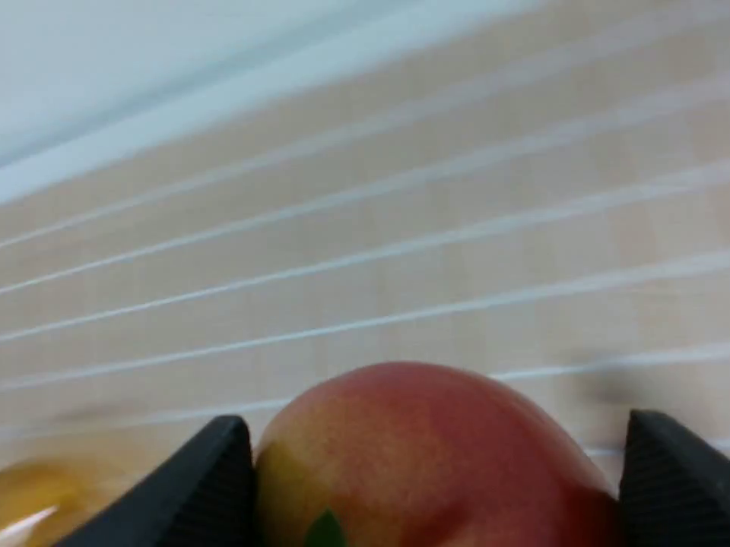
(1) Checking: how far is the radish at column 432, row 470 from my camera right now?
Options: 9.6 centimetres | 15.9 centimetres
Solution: 9.6 centimetres
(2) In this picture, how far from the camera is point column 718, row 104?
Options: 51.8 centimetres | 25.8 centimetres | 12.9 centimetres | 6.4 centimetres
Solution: 25.8 centimetres
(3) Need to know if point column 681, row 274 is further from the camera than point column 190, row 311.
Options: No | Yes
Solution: No
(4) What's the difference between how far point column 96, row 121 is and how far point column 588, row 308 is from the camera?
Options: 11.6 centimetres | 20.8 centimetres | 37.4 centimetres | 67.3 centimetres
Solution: 11.6 centimetres
